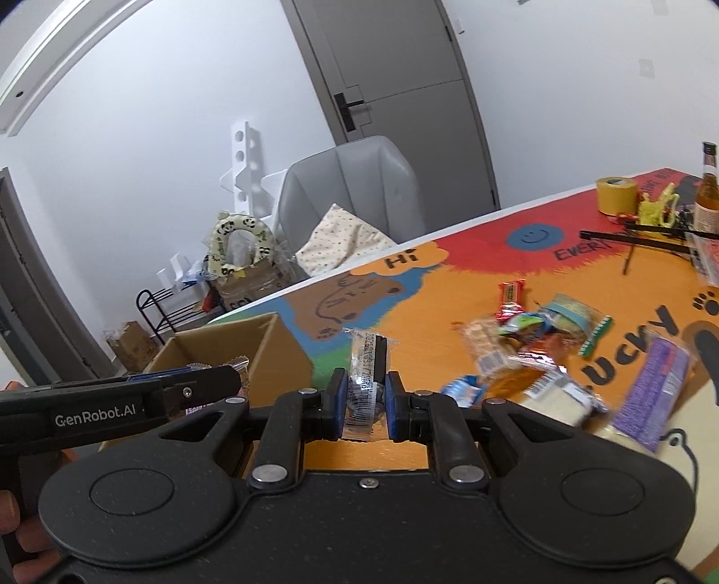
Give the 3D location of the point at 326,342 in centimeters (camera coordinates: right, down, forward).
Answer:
(-5.3, 5.7, 42.3)

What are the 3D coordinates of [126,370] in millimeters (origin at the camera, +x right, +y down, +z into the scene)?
(-1952, 594, 2157)

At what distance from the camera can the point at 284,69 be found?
4.923 ft

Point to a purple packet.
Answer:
(651, 390)

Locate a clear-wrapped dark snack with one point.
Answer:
[366, 382]

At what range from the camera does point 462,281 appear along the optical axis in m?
0.431

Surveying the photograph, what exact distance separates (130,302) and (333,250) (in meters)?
1.948

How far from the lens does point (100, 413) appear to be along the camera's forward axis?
81 millimetres

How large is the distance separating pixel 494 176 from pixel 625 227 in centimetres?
167.7

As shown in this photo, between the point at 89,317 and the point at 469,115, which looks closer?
the point at 469,115

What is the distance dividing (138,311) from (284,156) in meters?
1.579

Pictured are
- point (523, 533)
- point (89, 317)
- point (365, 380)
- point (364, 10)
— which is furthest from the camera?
point (89, 317)

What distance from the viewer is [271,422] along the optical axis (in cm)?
7.7

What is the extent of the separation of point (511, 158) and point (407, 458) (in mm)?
1729

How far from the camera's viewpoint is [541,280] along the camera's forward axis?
374 mm

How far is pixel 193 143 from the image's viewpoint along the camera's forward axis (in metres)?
1.626

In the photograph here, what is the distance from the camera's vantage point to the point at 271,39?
1.399m

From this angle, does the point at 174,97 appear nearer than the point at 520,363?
No

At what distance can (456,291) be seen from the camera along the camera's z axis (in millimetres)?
421
